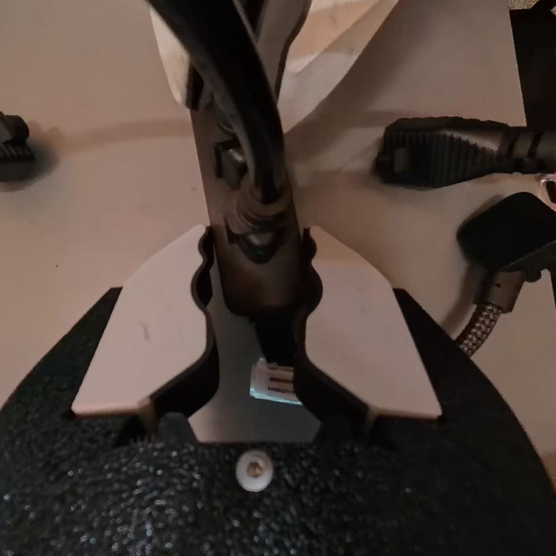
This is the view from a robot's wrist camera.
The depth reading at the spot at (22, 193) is fifteen centimetres.
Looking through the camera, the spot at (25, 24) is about fifteen centimetres away.
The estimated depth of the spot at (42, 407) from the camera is six centimetres.
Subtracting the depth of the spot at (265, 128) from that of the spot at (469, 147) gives seven centimetres.
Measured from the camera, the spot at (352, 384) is seven centimetres away.
